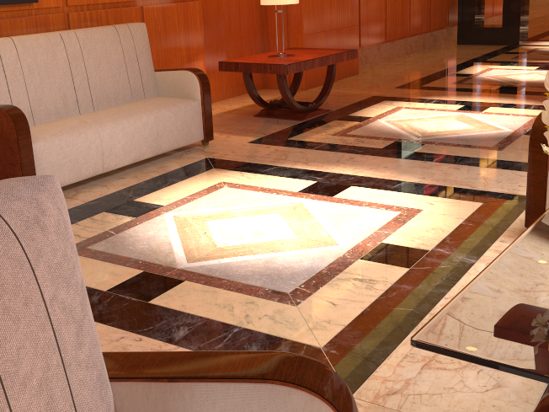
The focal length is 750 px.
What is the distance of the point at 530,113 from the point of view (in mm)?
6396

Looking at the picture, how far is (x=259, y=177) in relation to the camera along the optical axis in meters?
4.78

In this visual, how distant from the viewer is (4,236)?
1069mm

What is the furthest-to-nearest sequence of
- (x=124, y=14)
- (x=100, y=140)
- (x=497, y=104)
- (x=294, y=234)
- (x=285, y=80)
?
(x=497, y=104) → (x=285, y=80) → (x=124, y=14) → (x=100, y=140) → (x=294, y=234)

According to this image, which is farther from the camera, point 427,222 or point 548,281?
point 427,222

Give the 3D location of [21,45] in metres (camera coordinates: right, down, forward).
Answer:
(-1.60, -1.02, 4.68)

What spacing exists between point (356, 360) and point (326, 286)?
62 cm

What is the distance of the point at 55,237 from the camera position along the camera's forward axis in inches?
46.5

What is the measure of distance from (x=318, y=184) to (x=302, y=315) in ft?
5.91

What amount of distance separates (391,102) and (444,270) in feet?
13.7

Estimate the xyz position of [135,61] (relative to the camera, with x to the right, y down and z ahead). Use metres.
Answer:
(-1.03, -1.07, 5.49)

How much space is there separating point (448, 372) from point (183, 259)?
4.79 ft

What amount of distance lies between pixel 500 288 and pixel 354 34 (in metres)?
7.39

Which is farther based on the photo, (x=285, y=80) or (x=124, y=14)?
(x=285, y=80)

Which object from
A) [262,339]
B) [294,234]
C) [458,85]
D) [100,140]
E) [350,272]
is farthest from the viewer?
[458,85]

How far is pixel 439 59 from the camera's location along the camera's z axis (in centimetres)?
1022

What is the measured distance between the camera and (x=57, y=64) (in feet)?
16.1

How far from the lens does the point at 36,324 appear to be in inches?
42.8

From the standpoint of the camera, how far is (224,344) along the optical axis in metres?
2.68

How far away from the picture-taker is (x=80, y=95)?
16.6ft

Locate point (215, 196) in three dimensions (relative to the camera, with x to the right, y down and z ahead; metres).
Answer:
(-0.35, -0.06, 4.41)

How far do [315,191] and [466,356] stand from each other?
290 centimetres

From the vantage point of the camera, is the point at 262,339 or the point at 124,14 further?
the point at 124,14
